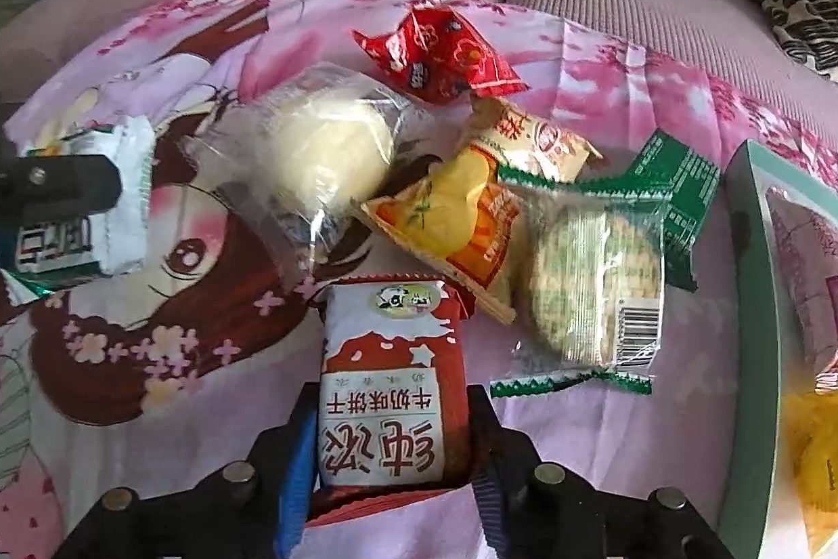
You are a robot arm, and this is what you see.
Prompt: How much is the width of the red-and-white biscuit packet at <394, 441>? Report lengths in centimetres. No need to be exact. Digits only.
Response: 4

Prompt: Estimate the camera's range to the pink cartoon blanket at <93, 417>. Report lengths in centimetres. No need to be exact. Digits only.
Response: 13

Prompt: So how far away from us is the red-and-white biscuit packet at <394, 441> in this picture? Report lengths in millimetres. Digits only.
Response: 97

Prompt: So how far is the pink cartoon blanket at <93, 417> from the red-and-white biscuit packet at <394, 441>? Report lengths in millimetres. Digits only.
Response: 126

